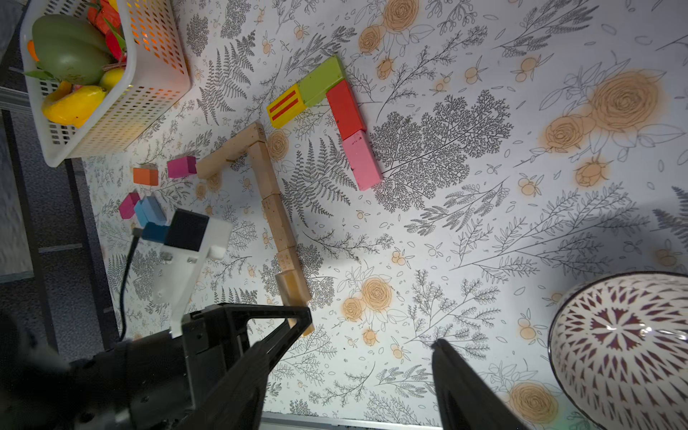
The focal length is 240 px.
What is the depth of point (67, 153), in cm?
42.2
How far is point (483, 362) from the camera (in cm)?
25.5
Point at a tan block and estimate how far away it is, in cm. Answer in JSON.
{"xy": [261, 163], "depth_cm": 34.7}
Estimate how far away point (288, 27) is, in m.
0.331
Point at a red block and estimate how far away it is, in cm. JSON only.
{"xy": [340, 96], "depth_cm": 28.9}
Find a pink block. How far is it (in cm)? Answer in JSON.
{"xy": [357, 147], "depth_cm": 28.4}
